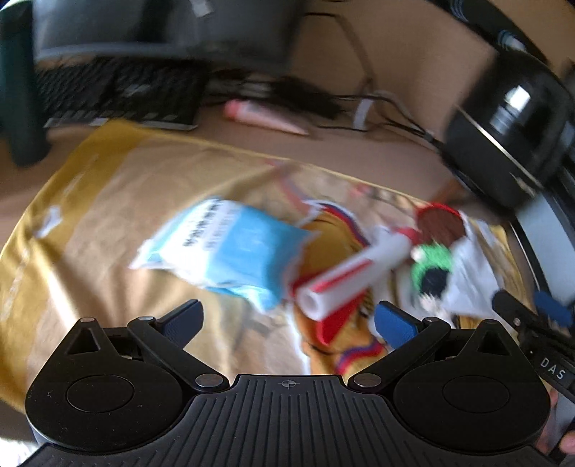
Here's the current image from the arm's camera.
- Is the gap between the camera and the spot at (312, 261) smaller than 0.4 m? Return JSON.
- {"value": true}
- Distance, the spot at (74, 155) to the spot at (385, 32)? I need it in m. Return JSON.
- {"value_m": 0.520}
- Between the spot at (151, 183) and the spot at (385, 32), which is nearer the lens? Return JSON.
- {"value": "spot at (151, 183)"}
- Estimate the distance from the camera to the spot at (124, 268). I need it in m. Return JSON.
- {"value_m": 0.186}
- Compare the depth of the spot at (431, 123) and the spot at (74, 155); which is closer to the camera? Return JSON.
- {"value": "spot at (74, 155)"}
